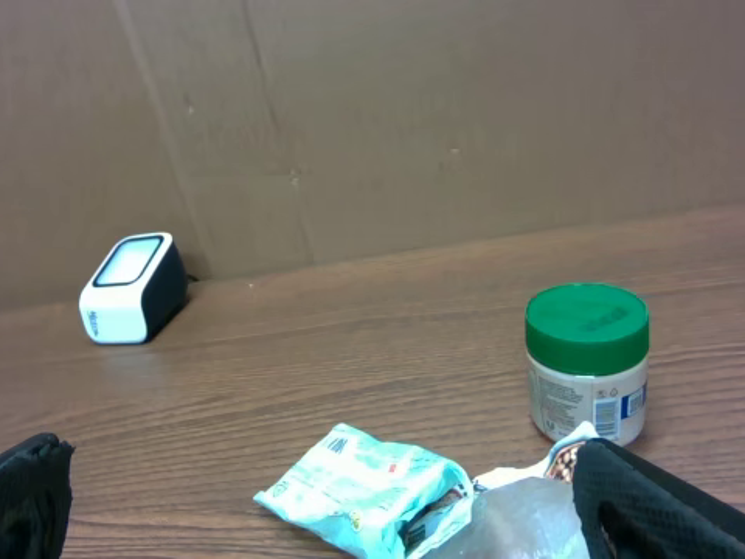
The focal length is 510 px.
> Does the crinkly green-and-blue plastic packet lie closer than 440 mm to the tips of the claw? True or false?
true
